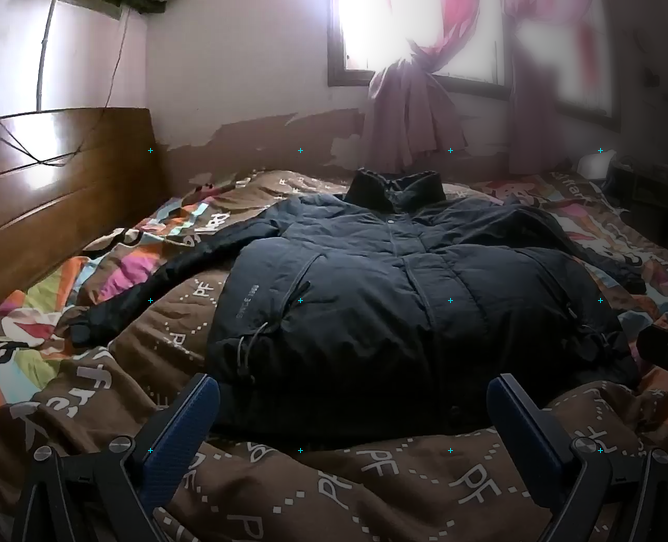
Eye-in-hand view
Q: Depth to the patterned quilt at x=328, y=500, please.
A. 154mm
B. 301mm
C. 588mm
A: A
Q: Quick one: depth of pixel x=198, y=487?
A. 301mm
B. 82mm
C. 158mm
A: C
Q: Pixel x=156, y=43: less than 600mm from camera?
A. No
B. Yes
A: A
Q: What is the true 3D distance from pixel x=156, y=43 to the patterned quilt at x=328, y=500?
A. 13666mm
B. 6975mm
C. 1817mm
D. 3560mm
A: C
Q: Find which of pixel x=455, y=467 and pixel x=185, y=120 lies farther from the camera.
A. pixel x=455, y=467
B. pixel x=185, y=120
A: B
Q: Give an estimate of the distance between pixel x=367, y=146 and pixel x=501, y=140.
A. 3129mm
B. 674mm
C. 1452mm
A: B
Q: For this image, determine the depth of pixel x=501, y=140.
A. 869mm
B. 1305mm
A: B
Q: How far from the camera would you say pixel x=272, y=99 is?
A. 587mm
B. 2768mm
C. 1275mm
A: C
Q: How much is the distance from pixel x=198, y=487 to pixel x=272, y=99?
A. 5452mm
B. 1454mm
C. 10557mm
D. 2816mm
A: B
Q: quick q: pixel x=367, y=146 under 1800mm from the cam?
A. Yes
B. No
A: A
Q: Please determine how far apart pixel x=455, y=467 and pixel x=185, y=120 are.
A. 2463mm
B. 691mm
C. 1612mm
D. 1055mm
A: C
